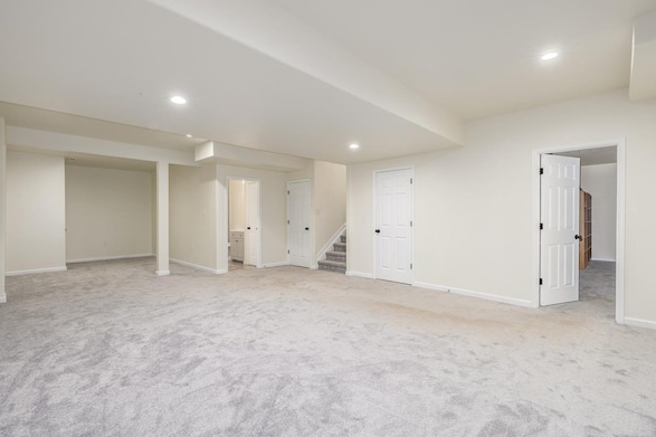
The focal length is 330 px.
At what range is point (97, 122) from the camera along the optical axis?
186 inches

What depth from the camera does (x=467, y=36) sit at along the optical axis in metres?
2.51

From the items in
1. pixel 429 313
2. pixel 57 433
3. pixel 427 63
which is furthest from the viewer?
pixel 429 313

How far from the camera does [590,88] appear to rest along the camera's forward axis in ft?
11.5

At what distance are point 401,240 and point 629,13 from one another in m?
3.98

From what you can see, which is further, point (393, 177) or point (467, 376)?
point (393, 177)

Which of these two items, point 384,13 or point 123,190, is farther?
point 123,190

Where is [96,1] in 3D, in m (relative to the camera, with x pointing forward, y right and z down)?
(1.66, -1.15, -1.08)

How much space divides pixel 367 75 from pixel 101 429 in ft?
10.5

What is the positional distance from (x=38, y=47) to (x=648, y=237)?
5491mm

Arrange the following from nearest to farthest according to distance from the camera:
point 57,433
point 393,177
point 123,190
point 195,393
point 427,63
point 57,433
point 195,393
point 427,63
point 393,177
point 123,190

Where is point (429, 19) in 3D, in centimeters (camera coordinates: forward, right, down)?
(231, 72, -141)

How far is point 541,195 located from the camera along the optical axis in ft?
13.6

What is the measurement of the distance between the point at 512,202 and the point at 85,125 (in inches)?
244

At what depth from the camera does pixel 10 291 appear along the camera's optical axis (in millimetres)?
5124

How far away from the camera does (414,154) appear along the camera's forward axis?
215 inches

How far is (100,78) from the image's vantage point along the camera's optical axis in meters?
2.57

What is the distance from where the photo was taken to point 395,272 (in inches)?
229

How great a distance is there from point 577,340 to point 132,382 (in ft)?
12.5

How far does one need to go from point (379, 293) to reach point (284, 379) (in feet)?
9.26

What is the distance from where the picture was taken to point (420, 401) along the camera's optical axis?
2085 mm

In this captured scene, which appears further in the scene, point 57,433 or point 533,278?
point 533,278

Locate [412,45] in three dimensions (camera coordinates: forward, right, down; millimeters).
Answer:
(2670, 696, -1414)
